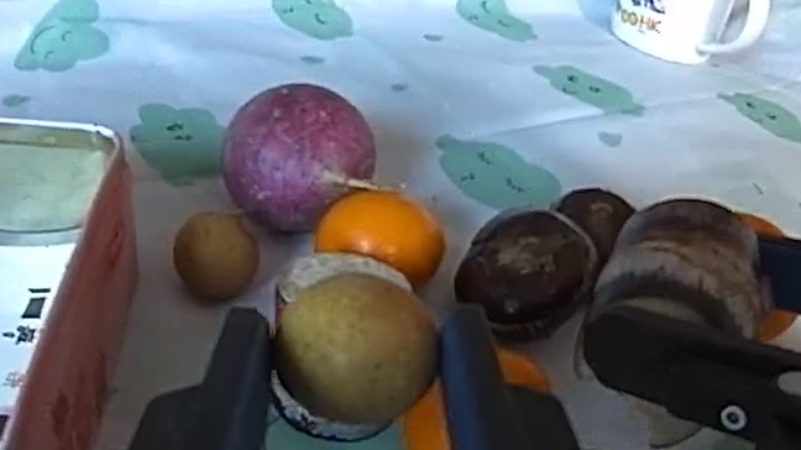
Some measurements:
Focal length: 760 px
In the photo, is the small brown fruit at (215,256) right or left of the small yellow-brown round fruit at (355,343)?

left

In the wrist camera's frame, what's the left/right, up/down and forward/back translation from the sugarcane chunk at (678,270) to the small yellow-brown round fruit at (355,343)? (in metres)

left by 0.069, then down by 0.003, then back by 0.036

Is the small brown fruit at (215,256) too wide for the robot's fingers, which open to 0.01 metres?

yep

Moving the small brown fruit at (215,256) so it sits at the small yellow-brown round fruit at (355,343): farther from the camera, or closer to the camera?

closer

